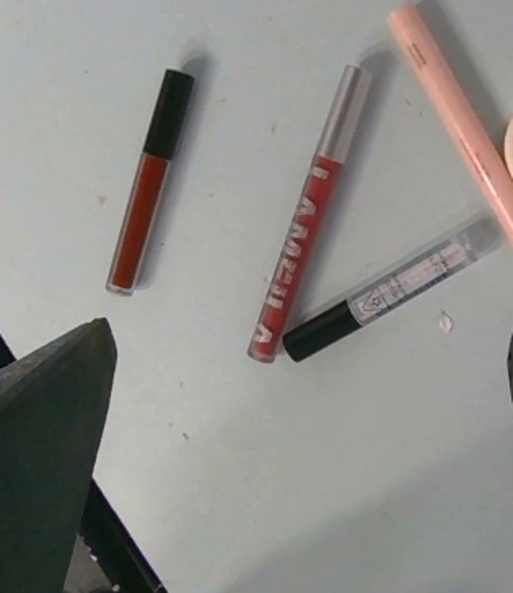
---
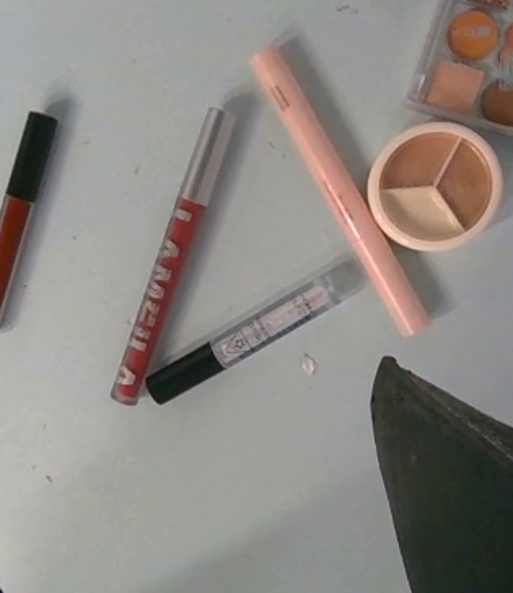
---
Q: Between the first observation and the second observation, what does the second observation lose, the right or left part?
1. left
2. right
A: 1
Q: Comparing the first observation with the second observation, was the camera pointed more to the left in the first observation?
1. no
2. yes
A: 2
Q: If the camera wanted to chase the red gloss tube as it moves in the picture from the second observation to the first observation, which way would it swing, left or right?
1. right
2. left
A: 1
